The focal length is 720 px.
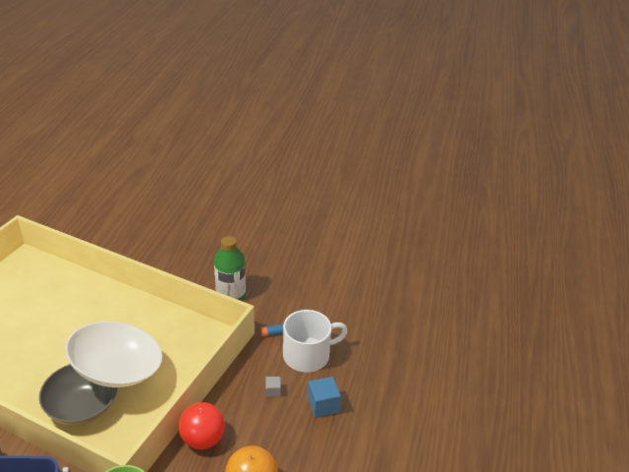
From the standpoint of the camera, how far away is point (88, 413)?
1.255m

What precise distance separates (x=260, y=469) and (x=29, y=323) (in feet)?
1.989

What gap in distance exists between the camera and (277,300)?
150.6cm

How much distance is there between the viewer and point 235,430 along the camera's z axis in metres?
1.248

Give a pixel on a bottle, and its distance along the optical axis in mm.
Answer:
(230, 269), 1431 mm

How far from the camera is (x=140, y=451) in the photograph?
44.64 inches

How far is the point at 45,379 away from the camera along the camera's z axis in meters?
1.316

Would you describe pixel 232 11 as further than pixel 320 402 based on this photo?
Yes

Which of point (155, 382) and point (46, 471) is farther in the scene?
point (155, 382)

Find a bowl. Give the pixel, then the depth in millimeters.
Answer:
[74, 397], 1280 millimeters

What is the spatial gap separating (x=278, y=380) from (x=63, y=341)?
0.433 meters

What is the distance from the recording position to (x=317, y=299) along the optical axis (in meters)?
1.513

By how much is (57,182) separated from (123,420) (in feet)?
2.588

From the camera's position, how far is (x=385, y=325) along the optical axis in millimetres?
1460

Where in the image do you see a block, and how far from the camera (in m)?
(323, 396), 1.255 m

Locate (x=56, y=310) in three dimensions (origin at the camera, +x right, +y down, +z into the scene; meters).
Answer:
(-0.523, 0.151, 1.455)

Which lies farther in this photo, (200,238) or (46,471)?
(200,238)

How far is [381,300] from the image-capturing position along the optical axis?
151.8 cm

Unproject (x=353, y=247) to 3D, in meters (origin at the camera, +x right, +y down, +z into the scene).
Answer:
(0.089, 0.026, 1.652)

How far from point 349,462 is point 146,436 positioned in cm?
33.6
